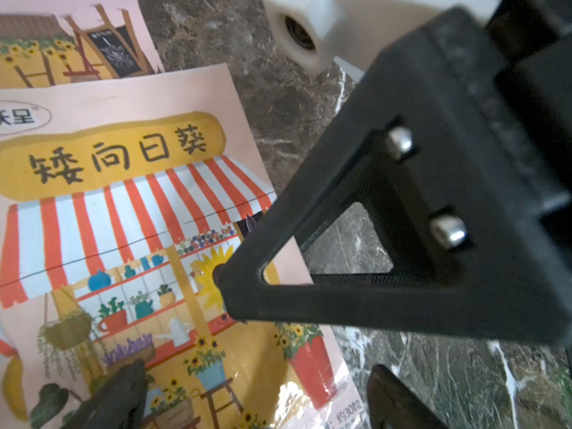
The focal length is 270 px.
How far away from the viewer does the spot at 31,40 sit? The camera is 113 millimetres from the spot at 31,40.
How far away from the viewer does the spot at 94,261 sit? The camera is 95 millimetres from the spot at 94,261.
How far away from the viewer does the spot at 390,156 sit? The camera is 71 millimetres from the spot at 390,156.
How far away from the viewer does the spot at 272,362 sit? The camera is 120 millimetres from the spot at 272,362.
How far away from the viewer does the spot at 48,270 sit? The camera is 87 millimetres from the spot at 48,270.
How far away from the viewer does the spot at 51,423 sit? The camera is 76 millimetres from the spot at 51,423.
